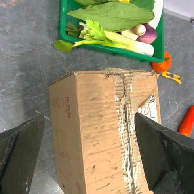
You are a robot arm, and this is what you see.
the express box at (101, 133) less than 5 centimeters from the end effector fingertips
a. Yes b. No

b. No

